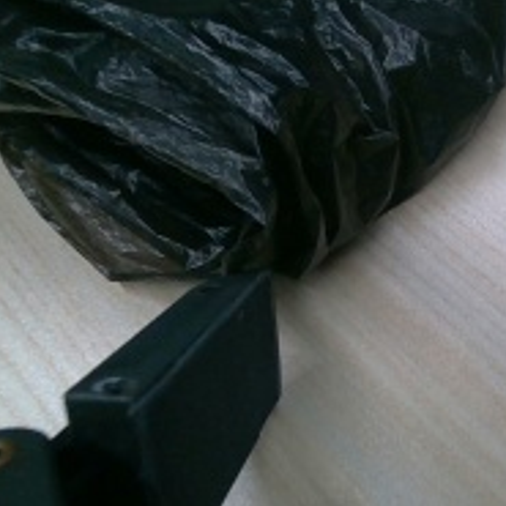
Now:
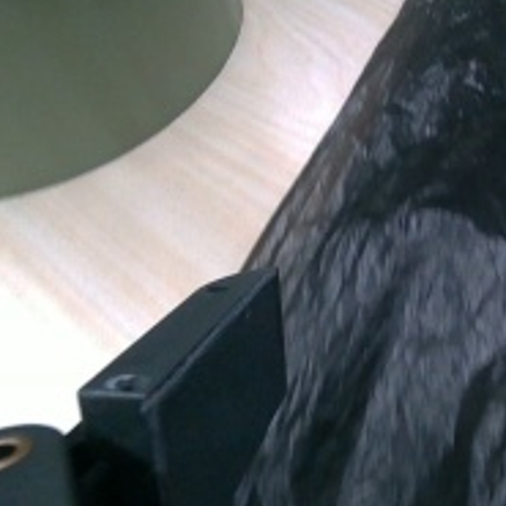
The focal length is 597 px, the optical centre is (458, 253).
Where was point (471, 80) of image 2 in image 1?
out of view
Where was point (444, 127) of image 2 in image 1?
out of view
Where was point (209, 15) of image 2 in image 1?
out of view
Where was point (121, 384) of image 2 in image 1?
on the gripper
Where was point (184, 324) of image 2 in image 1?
on the gripper
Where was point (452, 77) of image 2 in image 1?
out of view
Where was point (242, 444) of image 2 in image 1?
on the gripper
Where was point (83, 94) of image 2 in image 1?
out of view
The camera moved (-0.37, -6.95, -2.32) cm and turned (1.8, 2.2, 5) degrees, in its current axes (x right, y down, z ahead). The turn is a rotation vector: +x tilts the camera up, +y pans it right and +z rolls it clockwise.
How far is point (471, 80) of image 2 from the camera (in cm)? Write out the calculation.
In image 1: out of view, so can't triangulate
Depth ≈ 19.1 cm
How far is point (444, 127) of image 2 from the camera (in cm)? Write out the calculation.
In image 1: out of view, so can't triangulate
Depth ≈ 18.0 cm
